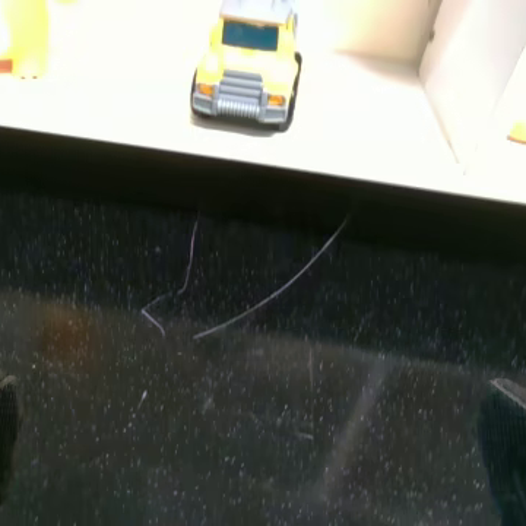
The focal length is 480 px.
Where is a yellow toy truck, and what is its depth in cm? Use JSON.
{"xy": [247, 75], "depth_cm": 26.1}
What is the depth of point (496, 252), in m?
0.370
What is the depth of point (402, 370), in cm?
27.9
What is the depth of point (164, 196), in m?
0.394
